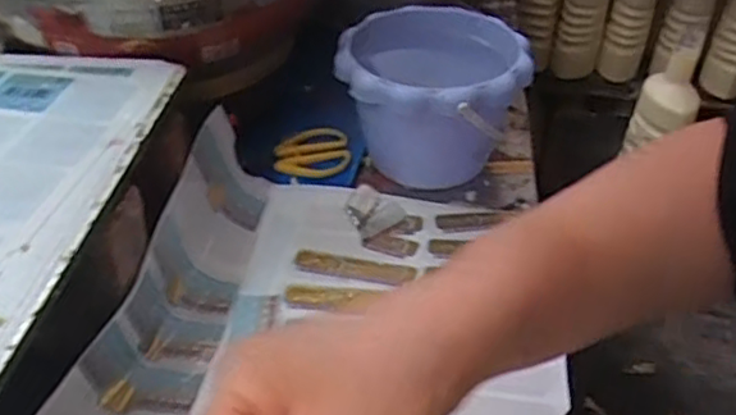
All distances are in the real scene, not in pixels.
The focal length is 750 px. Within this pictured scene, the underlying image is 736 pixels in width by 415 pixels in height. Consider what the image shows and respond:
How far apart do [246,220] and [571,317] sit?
1.103 feet

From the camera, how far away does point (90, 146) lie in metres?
0.47

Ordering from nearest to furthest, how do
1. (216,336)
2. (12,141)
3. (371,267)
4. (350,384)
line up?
(350,384), (12,141), (216,336), (371,267)

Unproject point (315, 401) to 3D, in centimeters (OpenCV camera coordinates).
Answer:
(-1.7, 6.5, 25.4)

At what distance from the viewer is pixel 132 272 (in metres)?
0.46

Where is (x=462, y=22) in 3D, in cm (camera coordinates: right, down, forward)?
(8.5, -16.6, 67.0)

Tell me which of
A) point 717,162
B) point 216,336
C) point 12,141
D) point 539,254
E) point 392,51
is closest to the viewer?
point 539,254

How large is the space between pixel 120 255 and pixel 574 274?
270mm

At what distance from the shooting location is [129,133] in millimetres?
475

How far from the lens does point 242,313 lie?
21.29 inches

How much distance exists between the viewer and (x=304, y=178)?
25.46 inches

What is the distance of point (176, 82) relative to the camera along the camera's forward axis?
0.52 m

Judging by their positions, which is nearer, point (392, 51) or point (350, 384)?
point (350, 384)

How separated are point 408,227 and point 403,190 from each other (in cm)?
4.4

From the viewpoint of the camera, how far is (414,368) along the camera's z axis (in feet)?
0.84

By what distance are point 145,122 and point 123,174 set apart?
0.163 feet

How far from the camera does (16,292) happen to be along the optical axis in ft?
1.25

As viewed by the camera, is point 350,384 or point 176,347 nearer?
point 350,384

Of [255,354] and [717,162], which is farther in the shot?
[717,162]

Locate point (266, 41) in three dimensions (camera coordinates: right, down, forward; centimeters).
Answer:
(-8.0, -13.2, 60.3)

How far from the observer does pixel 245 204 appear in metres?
0.61

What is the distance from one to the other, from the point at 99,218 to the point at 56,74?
15.8cm

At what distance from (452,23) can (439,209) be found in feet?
0.58
